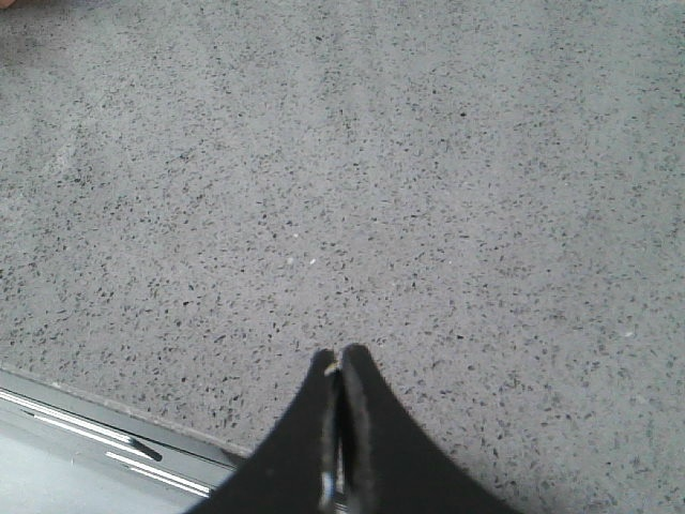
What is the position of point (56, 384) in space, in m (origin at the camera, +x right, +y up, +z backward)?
(-0.129, -0.064, -0.242)

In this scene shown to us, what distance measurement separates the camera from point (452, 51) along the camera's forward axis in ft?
1.156

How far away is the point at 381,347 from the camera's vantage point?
236 mm

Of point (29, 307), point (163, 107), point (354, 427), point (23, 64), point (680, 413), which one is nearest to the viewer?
point (354, 427)

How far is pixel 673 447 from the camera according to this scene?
0.656 feet

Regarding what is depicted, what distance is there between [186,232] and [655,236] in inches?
9.28

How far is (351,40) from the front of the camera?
0.371 metres

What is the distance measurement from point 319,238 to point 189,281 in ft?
0.227

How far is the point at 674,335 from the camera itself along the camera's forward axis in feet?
0.739

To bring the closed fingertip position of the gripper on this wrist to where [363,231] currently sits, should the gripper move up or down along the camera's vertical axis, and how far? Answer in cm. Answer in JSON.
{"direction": "up", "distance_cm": 3.9}

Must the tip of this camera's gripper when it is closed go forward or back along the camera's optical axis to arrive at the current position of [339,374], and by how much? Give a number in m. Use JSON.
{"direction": "back", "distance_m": 0.017}

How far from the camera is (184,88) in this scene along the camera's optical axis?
1.177ft

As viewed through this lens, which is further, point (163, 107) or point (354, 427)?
point (163, 107)

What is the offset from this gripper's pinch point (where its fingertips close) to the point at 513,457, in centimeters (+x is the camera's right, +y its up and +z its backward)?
(6.4, -5.0, -8.7)

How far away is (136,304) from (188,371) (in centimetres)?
4.9

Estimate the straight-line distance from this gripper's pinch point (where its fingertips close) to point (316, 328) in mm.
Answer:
129

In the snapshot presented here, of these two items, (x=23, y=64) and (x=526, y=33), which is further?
(x=23, y=64)

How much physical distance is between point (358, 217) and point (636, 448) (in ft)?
0.518

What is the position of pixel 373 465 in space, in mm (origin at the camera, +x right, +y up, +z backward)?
(5, -29, -71)

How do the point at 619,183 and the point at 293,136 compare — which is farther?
the point at 293,136

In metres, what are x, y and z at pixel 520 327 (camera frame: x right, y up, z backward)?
(0.080, -0.036, -0.234)

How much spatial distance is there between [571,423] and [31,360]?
24.0cm

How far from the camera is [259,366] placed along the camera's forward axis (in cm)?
23.6

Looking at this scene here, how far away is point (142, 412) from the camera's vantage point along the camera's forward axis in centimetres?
23.0

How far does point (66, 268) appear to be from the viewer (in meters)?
0.280

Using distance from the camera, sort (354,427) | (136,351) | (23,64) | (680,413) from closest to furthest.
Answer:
(354,427)
(680,413)
(136,351)
(23,64)

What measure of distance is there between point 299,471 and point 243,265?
8.11 inches
